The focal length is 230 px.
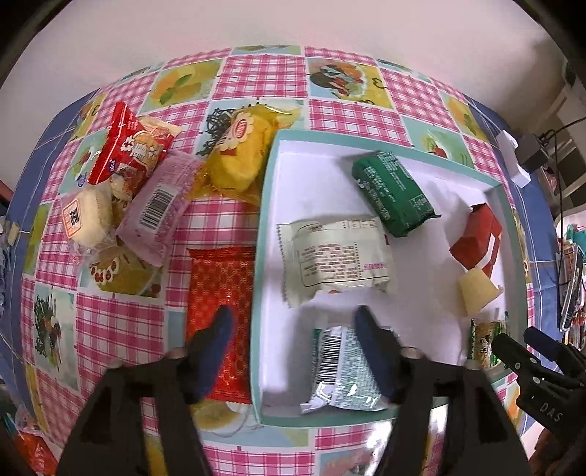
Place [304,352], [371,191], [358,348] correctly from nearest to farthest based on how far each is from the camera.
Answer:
[358,348], [304,352], [371,191]

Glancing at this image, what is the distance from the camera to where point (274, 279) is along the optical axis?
16.9 cm

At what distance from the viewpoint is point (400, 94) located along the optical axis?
10.02 inches

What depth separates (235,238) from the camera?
0.18 metres

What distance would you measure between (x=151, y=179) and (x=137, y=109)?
8.04 inches

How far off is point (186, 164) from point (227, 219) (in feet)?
0.20

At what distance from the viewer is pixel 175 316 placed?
0.16 meters

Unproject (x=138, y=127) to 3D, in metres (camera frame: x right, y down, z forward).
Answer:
(-0.124, -0.101, 0.130)

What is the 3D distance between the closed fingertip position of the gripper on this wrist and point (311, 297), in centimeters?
2.7

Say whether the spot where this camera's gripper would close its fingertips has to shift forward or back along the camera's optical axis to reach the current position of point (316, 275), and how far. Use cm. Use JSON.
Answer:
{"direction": "forward", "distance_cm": 2.3}

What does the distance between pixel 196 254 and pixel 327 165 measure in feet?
0.47

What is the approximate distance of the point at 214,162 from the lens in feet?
0.51

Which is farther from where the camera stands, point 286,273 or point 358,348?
point 286,273

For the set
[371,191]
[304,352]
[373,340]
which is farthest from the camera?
[371,191]

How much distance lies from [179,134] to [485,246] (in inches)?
13.80

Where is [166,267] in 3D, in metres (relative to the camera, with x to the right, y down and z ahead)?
(-0.108, 0.014, 0.171)

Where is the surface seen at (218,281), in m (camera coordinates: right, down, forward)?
(-0.054, 0.022, 0.158)

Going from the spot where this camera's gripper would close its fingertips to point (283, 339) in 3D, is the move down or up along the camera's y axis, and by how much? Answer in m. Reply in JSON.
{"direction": "down", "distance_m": 0.030}

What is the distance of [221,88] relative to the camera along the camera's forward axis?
0.23m

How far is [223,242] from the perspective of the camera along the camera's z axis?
18.0cm

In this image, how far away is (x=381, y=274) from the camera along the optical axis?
154 mm

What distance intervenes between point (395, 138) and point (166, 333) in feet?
1.03

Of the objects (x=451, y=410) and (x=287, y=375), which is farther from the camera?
(x=287, y=375)

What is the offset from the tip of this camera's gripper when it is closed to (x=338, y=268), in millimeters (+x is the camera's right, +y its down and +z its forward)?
(33, -22, 24)

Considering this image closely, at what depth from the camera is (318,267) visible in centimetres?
15.4

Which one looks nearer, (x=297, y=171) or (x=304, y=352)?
(x=304, y=352)

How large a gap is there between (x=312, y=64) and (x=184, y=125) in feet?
0.70
